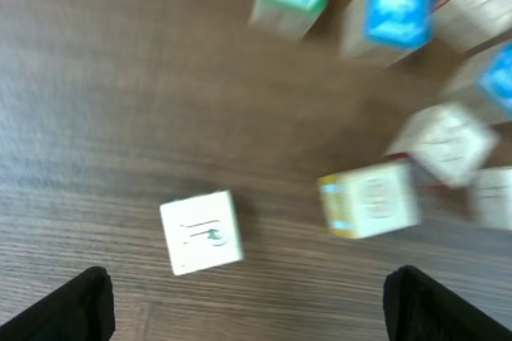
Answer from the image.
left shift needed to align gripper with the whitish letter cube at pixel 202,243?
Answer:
yes
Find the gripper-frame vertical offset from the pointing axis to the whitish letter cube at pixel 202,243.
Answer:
down by 4.0 centimetres
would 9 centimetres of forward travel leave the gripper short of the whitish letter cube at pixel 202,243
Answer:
no
